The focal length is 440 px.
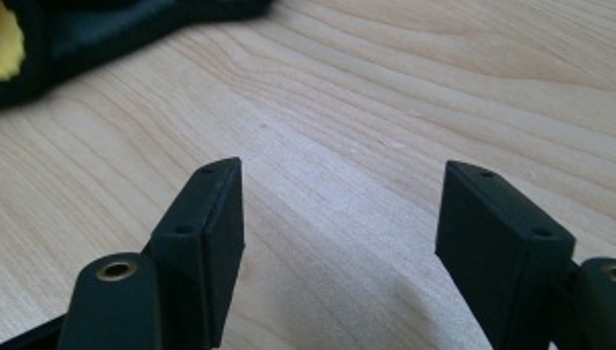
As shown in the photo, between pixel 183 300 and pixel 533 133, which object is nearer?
pixel 183 300

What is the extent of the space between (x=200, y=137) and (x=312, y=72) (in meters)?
0.048

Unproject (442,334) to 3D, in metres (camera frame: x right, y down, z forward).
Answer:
(0.035, 0.041, 0.114)

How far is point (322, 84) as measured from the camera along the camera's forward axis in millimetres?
162

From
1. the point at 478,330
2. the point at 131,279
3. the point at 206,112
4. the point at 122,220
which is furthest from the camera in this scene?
the point at 206,112

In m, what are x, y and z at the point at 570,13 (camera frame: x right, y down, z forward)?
(0.106, -0.066, 0.179)

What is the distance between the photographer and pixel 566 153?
0.143 m

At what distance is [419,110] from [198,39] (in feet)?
0.301

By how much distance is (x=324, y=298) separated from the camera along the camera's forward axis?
0.120 metres

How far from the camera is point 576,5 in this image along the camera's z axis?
0.182m

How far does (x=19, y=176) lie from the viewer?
14.5 cm

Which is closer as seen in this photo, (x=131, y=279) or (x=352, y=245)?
(x=131, y=279)

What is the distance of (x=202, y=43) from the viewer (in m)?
0.176

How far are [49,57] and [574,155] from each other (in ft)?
0.616

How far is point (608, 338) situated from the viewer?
0.054 meters

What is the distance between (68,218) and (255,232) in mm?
59

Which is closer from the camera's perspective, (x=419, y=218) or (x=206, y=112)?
(x=419, y=218)

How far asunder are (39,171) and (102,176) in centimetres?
2.2

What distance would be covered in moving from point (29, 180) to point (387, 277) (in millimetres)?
119

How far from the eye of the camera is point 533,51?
0.168m

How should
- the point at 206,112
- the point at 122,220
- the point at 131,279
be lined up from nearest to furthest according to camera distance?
1. the point at 131,279
2. the point at 122,220
3. the point at 206,112

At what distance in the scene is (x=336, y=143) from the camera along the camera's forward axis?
14.8 cm

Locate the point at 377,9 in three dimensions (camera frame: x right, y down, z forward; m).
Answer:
(0.029, -0.069, 0.184)
